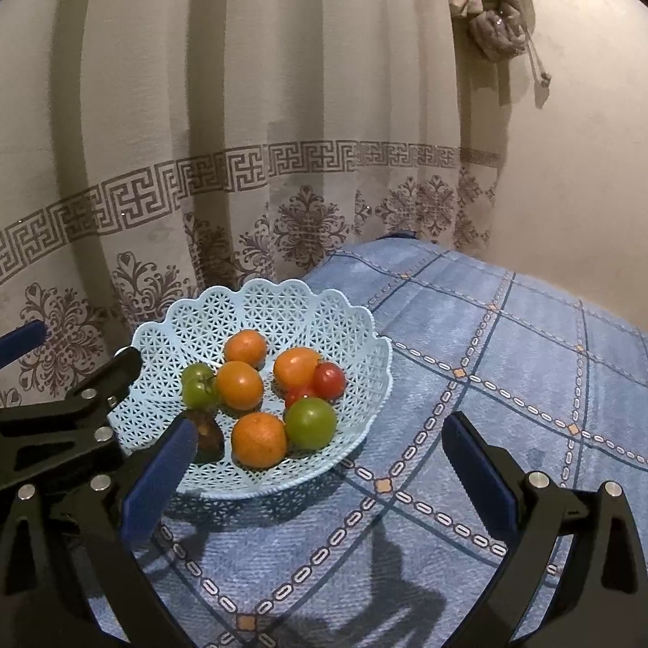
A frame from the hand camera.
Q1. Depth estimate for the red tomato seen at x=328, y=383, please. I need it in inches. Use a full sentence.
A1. The range from the camera to the red tomato seen at x=328, y=383 is 8.7 in.

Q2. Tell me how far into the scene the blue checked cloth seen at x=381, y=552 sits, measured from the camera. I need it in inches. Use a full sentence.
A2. The z-distance from the camera to the blue checked cloth seen at x=381, y=552 is 5.7 in.

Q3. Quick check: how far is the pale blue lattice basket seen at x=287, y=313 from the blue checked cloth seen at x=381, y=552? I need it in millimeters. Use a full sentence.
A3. As the crow flies, the pale blue lattice basket seen at x=287, y=313 to the blue checked cloth seen at x=381, y=552 is 223 mm.

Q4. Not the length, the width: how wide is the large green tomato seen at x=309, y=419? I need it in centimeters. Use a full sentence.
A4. To fit around the large green tomato seen at x=309, y=419, the fingers should spread 3.2 cm.

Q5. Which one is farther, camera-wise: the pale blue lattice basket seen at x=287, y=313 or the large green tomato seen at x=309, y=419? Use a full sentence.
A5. Between the pale blue lattice basket seen at x=287, y=313 and the large green tomato seen at x=309, y=419, the more distant from the lens is the pale blue lattice basket.

